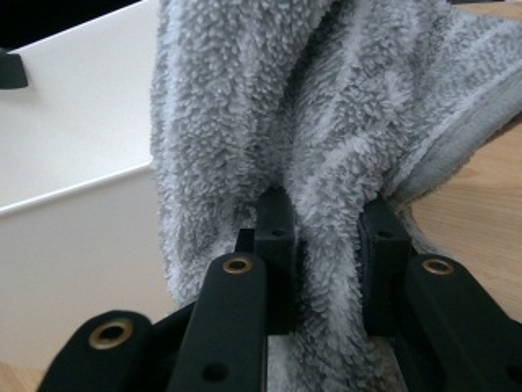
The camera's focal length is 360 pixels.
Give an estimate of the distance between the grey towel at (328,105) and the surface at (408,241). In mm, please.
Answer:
Roughly 37 mm.
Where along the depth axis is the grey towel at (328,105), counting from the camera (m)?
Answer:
Roughly 0.087 m.
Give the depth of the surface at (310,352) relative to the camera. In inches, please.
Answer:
Roughly 3.2 in.
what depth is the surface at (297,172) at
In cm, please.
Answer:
Roughly 9.2 cm.
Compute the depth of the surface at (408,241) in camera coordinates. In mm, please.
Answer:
Roughly 73 mm.
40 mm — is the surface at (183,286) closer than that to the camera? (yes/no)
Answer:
No.
